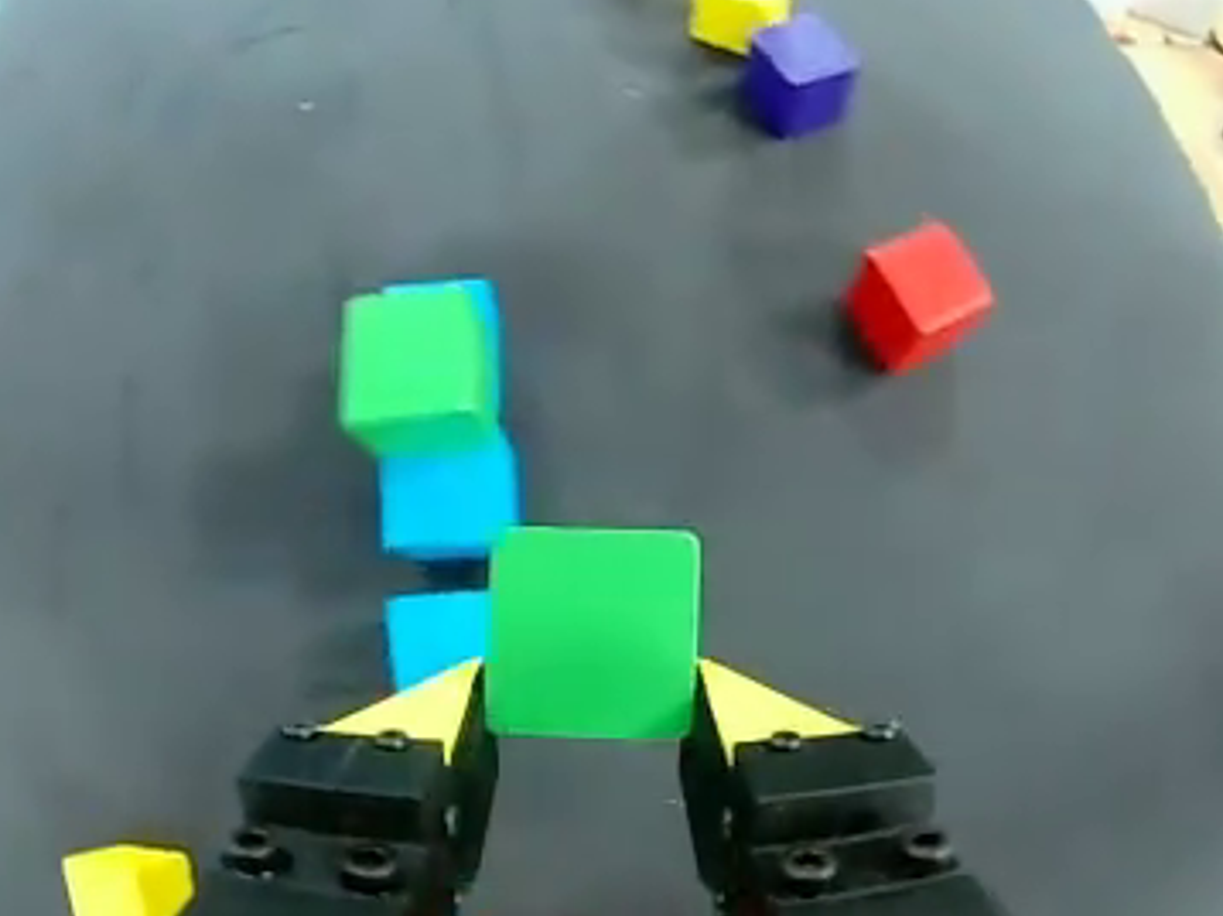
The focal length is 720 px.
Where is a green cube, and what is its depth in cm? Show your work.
Location: (596, 606)
Edges: (494, 630), (699, 636)
Size in pixels = √((699 − 494)² + (636 − 630)²) = 205 px
Actual size ≈ 2.9 cm
Depth = focal length × actual size / size in pixels = 720 × 2.9 / 205 = 10.2 cm
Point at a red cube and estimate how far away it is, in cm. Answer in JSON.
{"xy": [920, 295], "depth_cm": 18.9}
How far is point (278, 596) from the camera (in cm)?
19.4
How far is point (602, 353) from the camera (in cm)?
21.8
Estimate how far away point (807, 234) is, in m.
0.231
